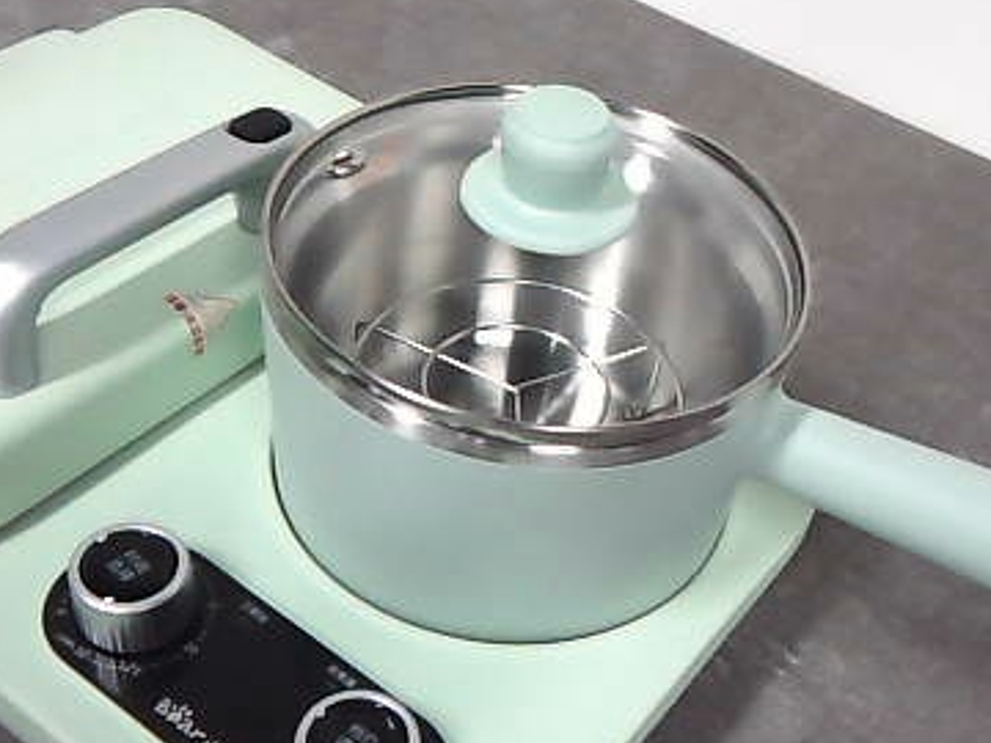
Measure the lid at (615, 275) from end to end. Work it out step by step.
True size ≈ 15.0 cm
Edges: (273, 275), (805, 275)
Size in pixels = 805 - 273 = 532 px
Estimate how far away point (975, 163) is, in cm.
68.4
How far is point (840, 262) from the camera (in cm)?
61.0
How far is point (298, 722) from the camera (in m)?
0.34
